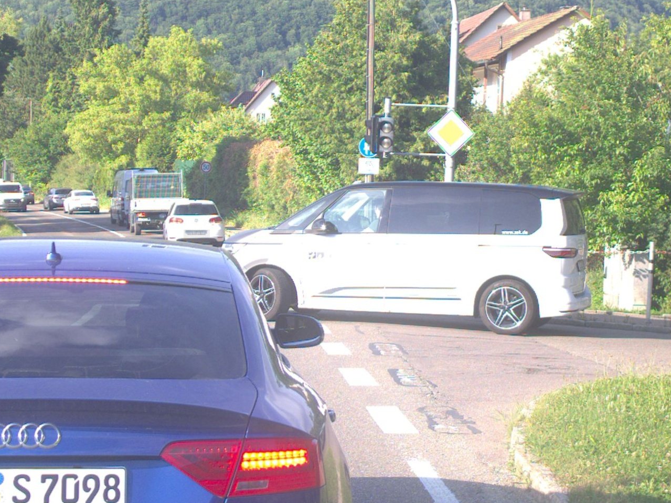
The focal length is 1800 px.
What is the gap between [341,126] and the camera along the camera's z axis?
53.1 metres

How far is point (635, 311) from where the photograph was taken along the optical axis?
27.4 m

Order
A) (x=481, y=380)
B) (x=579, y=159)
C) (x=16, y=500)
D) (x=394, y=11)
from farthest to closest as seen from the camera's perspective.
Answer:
(x=394, y=11) > (x=579, y=159) > (x=481, y=380) > (x=16, y=500)

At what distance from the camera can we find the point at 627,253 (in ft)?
93.4

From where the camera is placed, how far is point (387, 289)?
22.8 m

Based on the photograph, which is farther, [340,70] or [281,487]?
[340,70]

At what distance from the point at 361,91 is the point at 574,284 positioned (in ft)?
104

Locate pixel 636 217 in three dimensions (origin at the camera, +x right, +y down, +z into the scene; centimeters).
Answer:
(453, -51, 2725)

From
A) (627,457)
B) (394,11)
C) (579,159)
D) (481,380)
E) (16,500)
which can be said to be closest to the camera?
(16,500)

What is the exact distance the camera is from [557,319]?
2240 cm

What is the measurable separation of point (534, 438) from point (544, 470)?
139cm

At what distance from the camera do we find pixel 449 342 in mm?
20475

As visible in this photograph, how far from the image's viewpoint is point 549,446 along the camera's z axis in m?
10.4

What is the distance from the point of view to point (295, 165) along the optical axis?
69853mm

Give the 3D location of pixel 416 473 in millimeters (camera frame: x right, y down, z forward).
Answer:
(465, 1268, 10394)

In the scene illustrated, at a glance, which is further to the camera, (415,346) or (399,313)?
(399,313)

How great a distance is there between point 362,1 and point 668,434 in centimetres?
4373

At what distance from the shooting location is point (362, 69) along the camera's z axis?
53534 millimetres

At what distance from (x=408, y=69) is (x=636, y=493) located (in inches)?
1741

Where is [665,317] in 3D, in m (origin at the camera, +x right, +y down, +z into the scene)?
(4.66, 0.92, 25.54)

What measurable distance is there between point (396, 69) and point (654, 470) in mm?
43593

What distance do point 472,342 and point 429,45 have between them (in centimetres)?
3334
